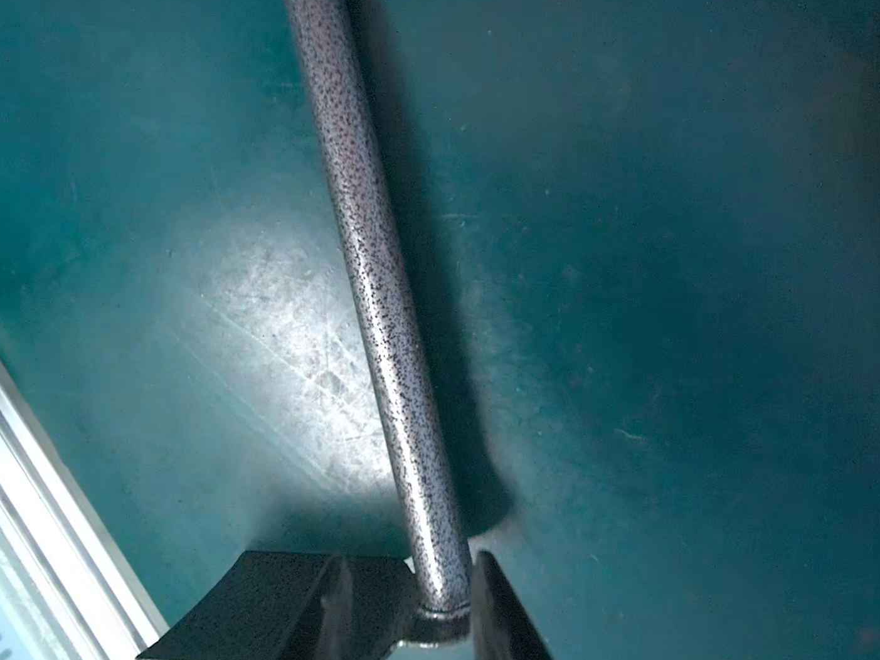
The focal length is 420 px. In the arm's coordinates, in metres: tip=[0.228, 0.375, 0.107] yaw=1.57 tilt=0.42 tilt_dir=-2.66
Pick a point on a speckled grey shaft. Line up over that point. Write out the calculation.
Speckled grey shaft: at (323, 42)
Going straight down, the gripper lands at: (436, 483)
Offset right in the picture ≈ -0.043 m
Offset up in the picture ≈ 0.150 m
Picture right, in the arm's axes = (cos(yaw), sin(yaw)) = (cos(1.57), sin(1.57)) = (0.001, 1.000)
Picture up, in the arm's axes = (-sin(yaw), cos(yaw)) = (-1.000, 0.001)
Move = offset right × picture right + offset up × picture up = -0.043 × (0.001, 1.000) + 0.150 × (-1.000, 0.001) = (-0.150, -0.043) m
New position = tip + move = (0.228, 0.375) + (-0.150, -0.043) = (0.078, 0.332) m
Length of the move = √((-0.150)² + (-0.043)²) = 0.156 m
Lined up already (within 0.02 m)? 0.156 ≥ 0.02, so no
